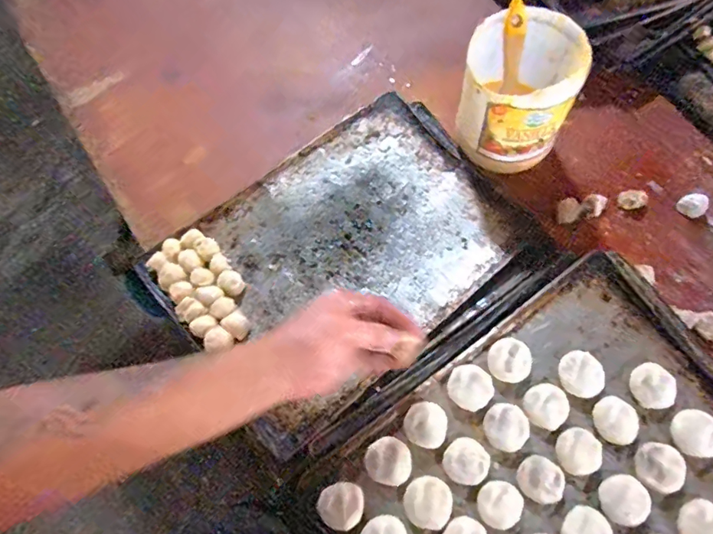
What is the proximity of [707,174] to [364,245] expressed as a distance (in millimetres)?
531

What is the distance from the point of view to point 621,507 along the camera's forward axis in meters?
0.459

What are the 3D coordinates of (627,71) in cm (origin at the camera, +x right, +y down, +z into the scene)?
(42.6, -30.8, 71.7)

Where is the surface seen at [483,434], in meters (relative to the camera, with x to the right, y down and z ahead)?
(0.136, 0.179, 0.499)

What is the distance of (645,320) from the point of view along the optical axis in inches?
21.03

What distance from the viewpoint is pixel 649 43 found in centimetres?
70.4

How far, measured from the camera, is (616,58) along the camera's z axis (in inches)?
27.76

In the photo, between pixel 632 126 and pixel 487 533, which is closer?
pixel 487 533

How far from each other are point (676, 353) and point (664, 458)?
0.121 metres

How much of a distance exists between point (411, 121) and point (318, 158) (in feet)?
0.512

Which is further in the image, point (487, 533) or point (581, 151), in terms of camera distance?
point (581, 151)

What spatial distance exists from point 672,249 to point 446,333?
13.71 inches

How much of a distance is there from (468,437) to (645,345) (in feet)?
0.765

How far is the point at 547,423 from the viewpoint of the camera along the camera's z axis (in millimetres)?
504

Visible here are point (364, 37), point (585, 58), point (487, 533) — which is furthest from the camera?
point (364, 37)

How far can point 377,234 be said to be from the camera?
670 mm

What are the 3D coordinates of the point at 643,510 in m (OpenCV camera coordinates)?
(0.285, 0.242, 0.451)

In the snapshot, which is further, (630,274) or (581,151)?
(581,151)

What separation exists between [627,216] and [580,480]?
383 millimetres

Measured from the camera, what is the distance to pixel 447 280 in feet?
2.078

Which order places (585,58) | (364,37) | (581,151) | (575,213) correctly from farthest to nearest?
(364,37) → (581,151) → (575,213) → (585,58)

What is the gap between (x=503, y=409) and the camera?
50.3 centimetres

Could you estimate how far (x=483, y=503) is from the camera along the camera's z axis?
0.479 metres
